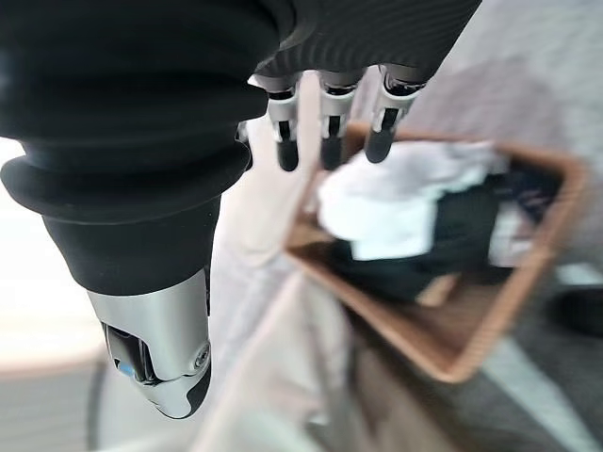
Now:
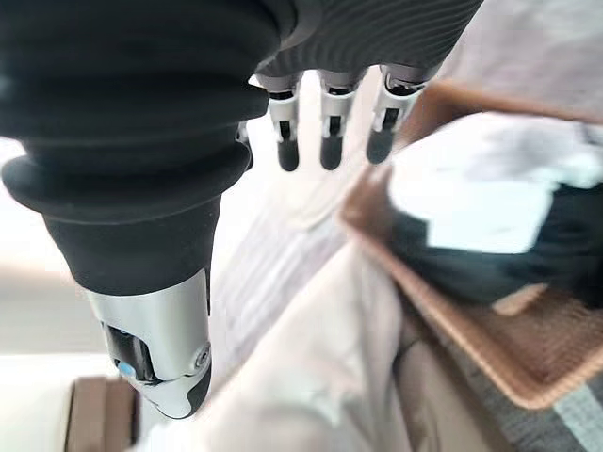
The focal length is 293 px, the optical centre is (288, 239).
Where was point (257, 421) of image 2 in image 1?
out of view
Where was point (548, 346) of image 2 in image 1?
[468, 324]
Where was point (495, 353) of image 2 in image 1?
[428, 342]
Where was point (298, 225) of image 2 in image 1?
[254, 263]
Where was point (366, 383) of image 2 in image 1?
[328, 398]
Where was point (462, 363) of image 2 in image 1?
[405, 360]
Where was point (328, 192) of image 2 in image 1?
[276, 229]
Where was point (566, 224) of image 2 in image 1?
[451, 223]
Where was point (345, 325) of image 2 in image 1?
[302, 348]
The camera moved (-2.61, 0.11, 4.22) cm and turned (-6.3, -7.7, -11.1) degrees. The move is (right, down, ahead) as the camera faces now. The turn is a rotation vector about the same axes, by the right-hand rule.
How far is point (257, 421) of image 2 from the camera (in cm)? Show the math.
Match in image 1: out of view, so can't triangulate
Estimated depth ~ 34.6 cm
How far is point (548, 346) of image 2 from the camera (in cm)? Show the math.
Match in image 1: (468, 324)
Lens distortion: small
With the camera's turn undone = (468, 324) rotated by (6.3, 7.7, 11.1) degrees = (501, 335)
Shift in x = 501 - 548 = -47 px
Pixels from centre = 501 - 288 = 213 px
Depth = (focal length * move right - pixels from centre * move ahead) / shift = (293 * (-2.61) - 213 * 4.22) / (-47) = (-764.73 - 898.86) / (-47) = -1663.59 / (-47) = 35.4 cm
